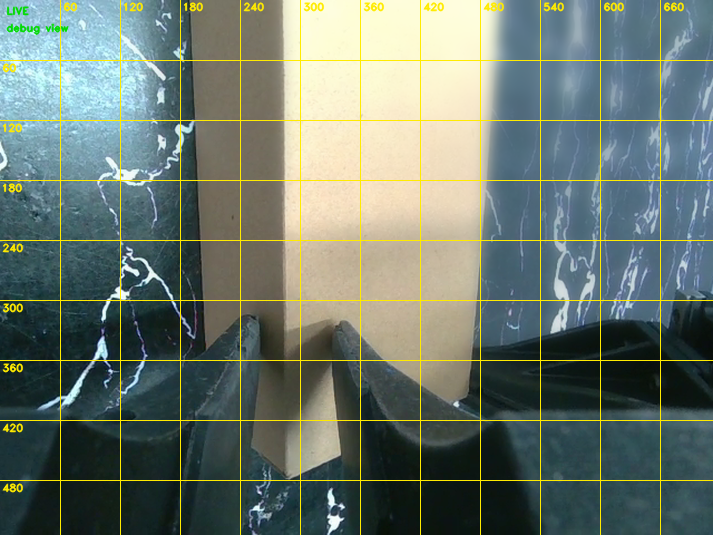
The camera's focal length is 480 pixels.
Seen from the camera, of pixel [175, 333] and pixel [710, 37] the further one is pixel [710, 37].
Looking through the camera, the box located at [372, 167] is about 15 centimetres away.
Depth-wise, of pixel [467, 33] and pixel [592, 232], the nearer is pixel [467, 33].
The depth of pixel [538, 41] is 28 centimetres.
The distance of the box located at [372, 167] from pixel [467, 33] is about 6 centimetres.
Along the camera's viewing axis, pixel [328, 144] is 13 centimetres out.
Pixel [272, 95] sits 12 centimetres from the camera.
